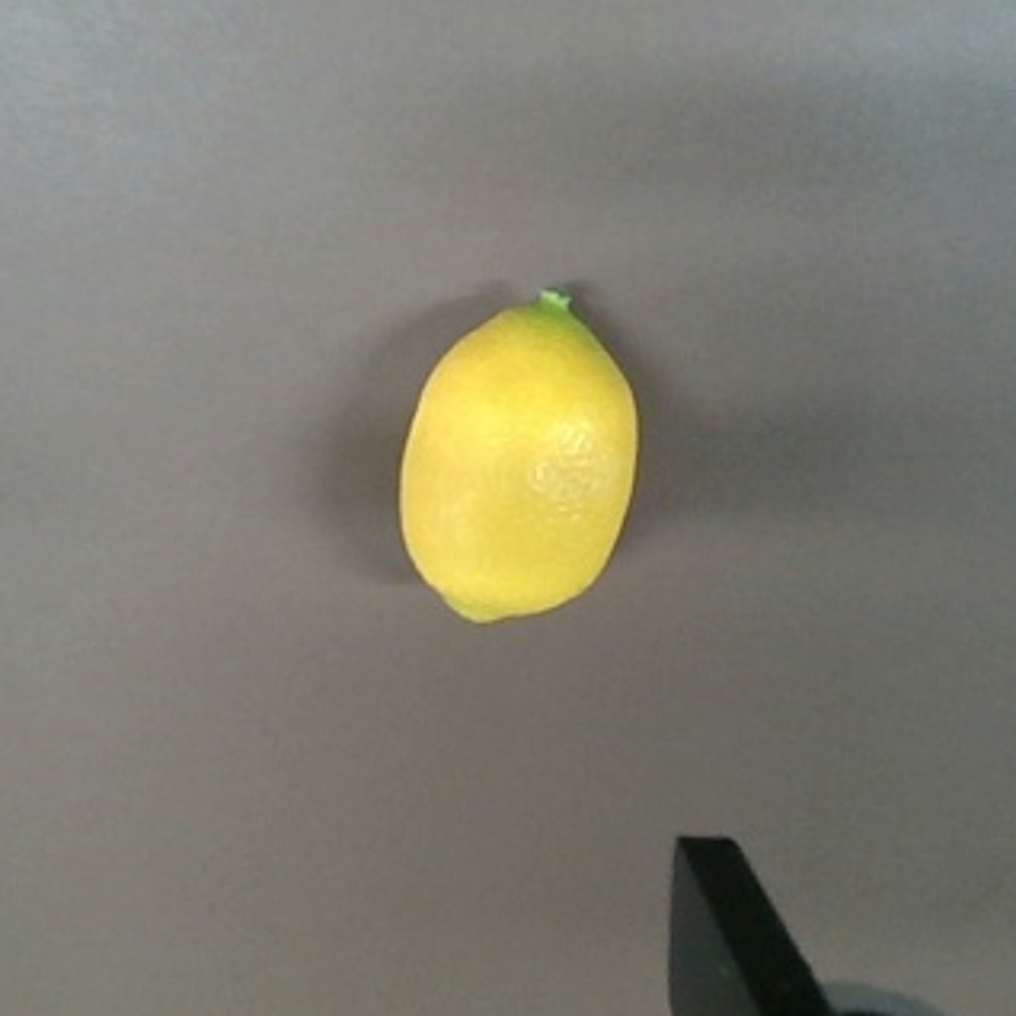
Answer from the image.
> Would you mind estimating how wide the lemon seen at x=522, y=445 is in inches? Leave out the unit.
2.8
